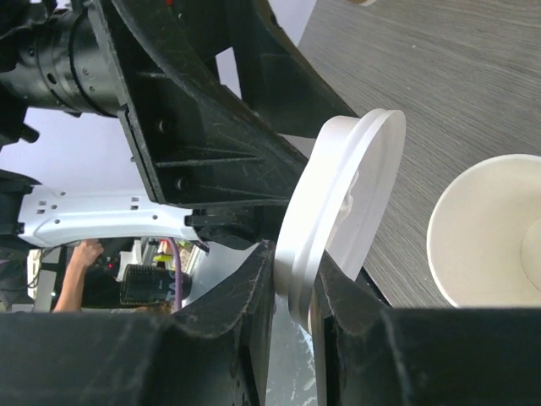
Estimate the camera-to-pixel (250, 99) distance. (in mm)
225 mm
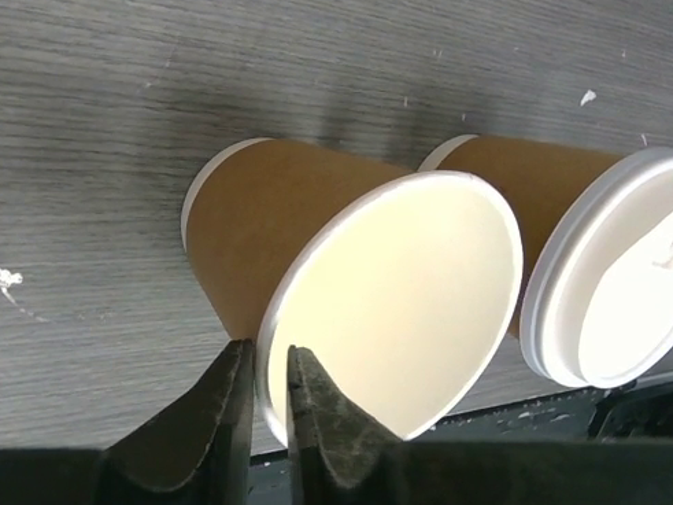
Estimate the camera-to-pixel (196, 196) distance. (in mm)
204 mm
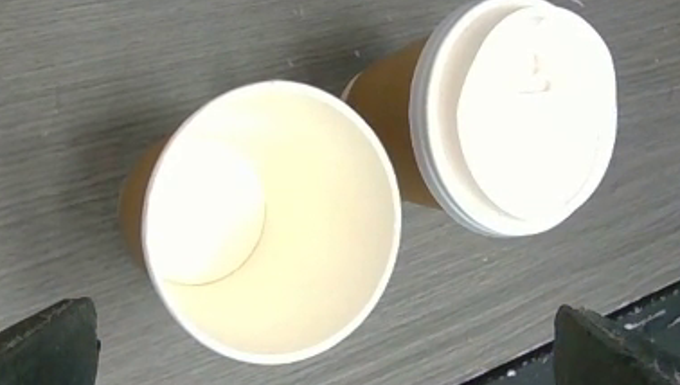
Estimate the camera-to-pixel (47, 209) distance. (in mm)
295 mm
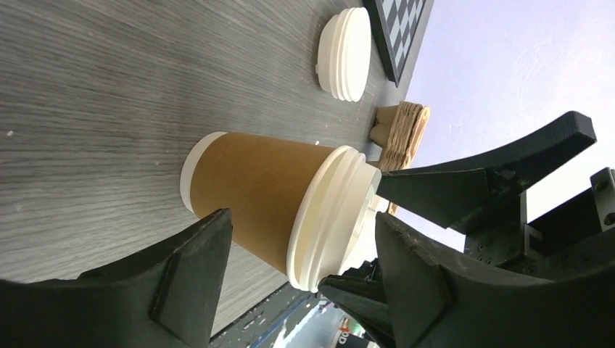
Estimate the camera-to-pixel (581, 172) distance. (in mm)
703 mm
